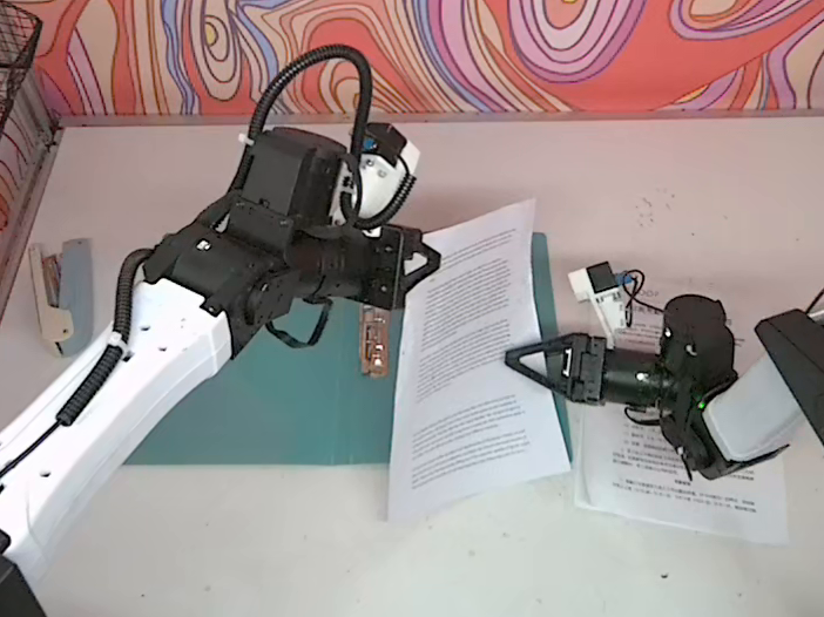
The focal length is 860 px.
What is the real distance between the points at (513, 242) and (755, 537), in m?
0.38
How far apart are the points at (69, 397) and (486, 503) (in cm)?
52.4
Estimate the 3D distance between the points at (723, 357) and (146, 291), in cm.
52.4
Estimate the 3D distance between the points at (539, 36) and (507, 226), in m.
0.40
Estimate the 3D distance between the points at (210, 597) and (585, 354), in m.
0.43
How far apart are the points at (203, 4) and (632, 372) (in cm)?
71.4
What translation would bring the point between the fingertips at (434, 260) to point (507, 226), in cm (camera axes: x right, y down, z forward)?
7.7, -2.8, 10.8
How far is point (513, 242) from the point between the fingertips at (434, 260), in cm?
14.2
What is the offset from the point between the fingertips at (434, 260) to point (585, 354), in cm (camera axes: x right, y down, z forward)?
15.1, 9.9, 7.8
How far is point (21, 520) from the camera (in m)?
0.42
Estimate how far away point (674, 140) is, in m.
1.27
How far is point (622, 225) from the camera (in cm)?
111.7
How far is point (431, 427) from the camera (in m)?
0.85
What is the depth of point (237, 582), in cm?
83.2
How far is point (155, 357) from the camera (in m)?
0.50
